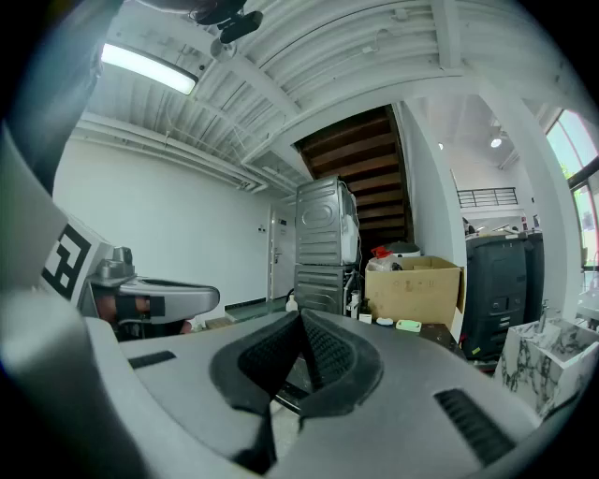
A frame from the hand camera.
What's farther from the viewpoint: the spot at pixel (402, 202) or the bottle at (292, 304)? the spot at pixel (402, 202)
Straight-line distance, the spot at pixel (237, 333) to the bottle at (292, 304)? 0.9 meters
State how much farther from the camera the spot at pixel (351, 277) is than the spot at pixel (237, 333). 1.1 meters
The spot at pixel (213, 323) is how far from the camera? 1.8 meters
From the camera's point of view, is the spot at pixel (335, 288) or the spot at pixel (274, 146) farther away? the spot at pixel (274, 146)
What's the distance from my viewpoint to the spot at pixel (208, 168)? 1.9 meters
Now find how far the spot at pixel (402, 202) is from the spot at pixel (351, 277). 1.6 meters
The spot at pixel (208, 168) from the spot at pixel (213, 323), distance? 2.4 meters
